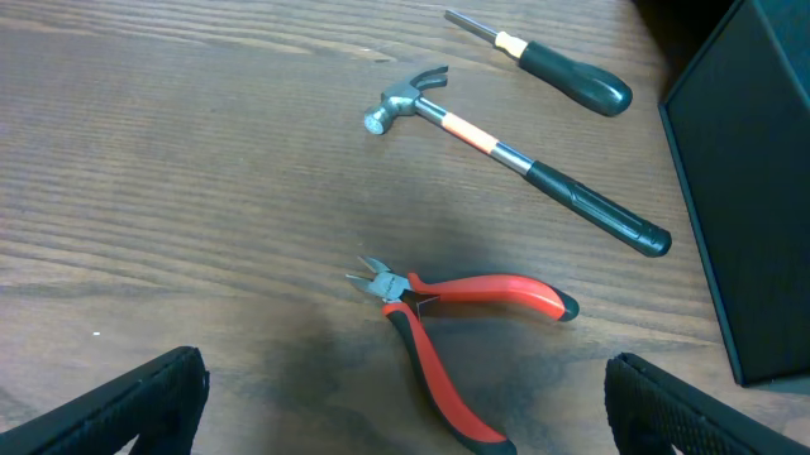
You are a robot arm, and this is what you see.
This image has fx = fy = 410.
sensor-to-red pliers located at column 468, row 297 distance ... 19.4 centimetres
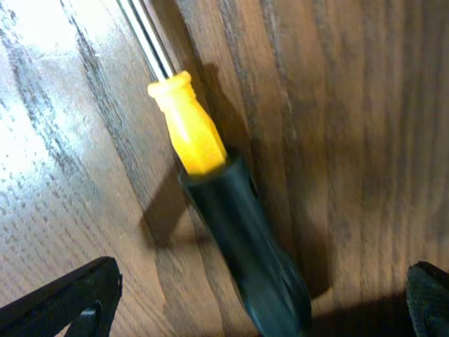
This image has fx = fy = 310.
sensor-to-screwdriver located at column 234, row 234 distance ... 8.7 centimetres
